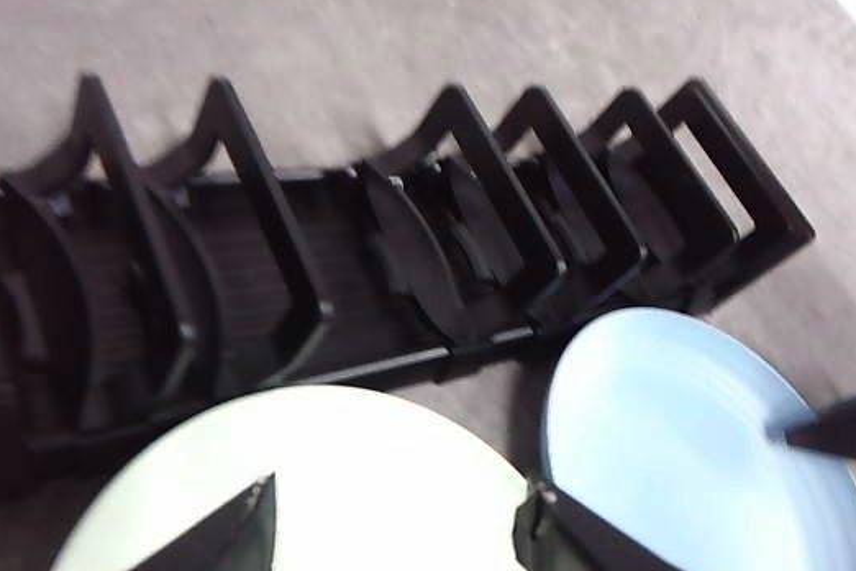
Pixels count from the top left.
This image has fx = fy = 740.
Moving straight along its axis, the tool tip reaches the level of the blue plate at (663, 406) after 25 centimeters.
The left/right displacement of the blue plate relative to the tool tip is 14 centimeters to the right.
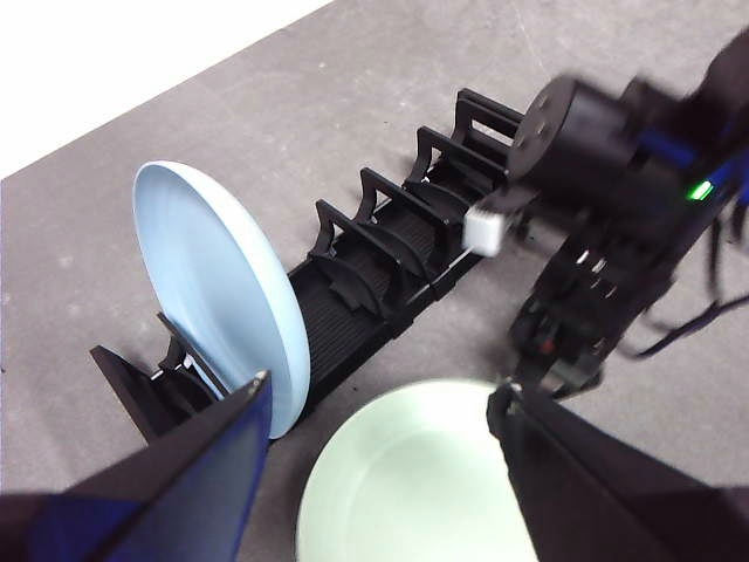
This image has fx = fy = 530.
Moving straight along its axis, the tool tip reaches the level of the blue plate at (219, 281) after 25 centimeters.
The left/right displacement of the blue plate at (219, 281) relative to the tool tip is 12 centimeters to the left.
